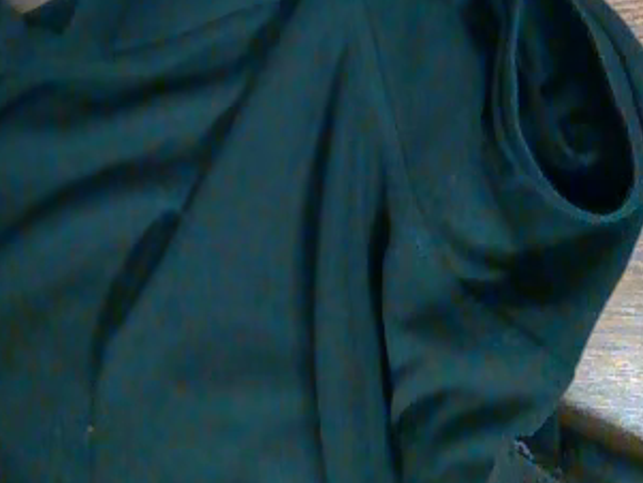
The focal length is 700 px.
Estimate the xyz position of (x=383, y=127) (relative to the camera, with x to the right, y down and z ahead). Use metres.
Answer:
(0.023, -0.045, 0.278)

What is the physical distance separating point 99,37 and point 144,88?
0.033m

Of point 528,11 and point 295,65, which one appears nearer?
point 528,11

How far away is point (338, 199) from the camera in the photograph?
0.286 metres

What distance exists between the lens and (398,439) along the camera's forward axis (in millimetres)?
281

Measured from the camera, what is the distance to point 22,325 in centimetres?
31.8

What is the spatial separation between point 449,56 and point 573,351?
0.116 m

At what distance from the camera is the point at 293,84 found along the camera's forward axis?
287mm

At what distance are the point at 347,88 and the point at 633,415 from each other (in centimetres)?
16.0

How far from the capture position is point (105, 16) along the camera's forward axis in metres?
0.298

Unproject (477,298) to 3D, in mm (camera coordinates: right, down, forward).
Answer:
(57, 21, 274)

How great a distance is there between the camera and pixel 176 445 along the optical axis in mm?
305

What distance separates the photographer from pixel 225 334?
0.300m

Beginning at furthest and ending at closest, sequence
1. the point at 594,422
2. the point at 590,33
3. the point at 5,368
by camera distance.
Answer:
the point at 5,368 > the point at 594,422 > the point at 590,33

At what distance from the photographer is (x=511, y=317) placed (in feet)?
0.894

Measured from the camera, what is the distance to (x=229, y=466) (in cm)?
29.9

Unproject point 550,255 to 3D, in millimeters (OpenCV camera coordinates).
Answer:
(81, 5, 268)

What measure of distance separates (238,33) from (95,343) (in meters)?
0.155

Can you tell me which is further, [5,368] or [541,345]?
[5,368]

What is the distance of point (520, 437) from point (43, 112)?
0.798 feet

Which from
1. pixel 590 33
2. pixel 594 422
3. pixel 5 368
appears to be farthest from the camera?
pixel 5 368

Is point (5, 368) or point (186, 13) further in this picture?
point (5, 368)
